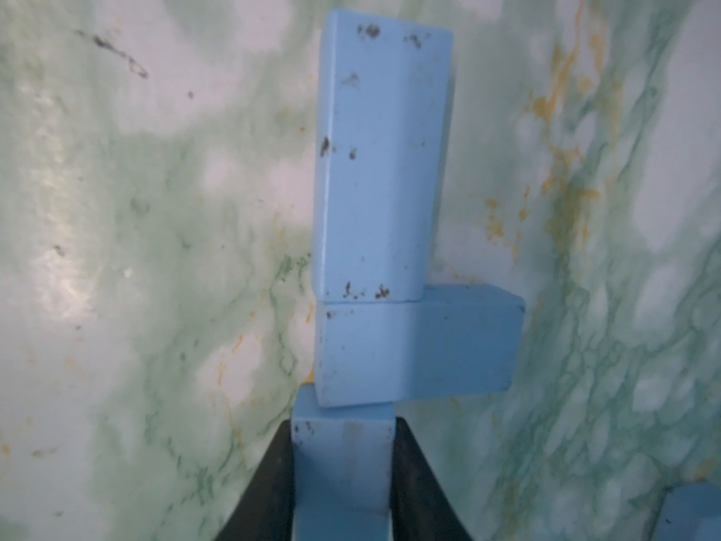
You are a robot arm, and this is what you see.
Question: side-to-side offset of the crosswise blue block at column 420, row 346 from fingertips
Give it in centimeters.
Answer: Probably 2.5 centimeters to the right.

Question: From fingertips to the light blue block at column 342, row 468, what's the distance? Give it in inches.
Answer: Something like 0.4 inches.

